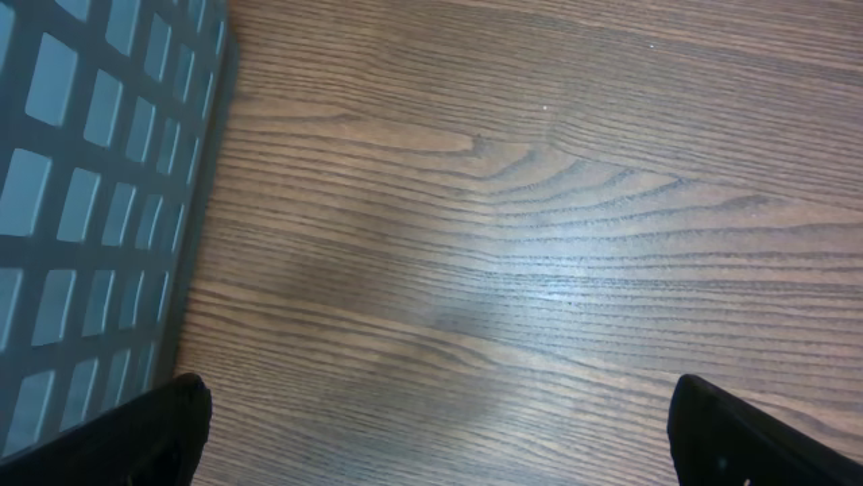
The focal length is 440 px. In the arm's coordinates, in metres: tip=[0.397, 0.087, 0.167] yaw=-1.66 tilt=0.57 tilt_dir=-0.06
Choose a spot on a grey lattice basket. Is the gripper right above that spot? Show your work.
Grey lattice basket: pixel (117, 66)
Going straight down, the gripper lands at: (436, 333)
Error right in the image ≈ -0.120 m
Error up in the image ≈ 0.106 m
Image right, in the arm's axes = (cos(yaw), sin(yaw)) = (cos(-1.66), sin(-1.66)) = (-0.089, -0.996)
Image up, in the arm's axes = (-sin(yaw), cos(yaw)) = (0.996, -0.089)
Move = error right × image right + error up × image up = -0.120 × (-0.089, -0.996) + 0.106 × (0.996, -0.089) = (0.116, 0.110) m
New position = tip + move = (0.397, 0.087) + (0.116, 0.110) = (0.513, 0.197) m
Distance to move = √(0.116² + 0.110²) = 0.160 m
Lined up (within 0.02 m)? 0.160 ≥ 0.02, so no
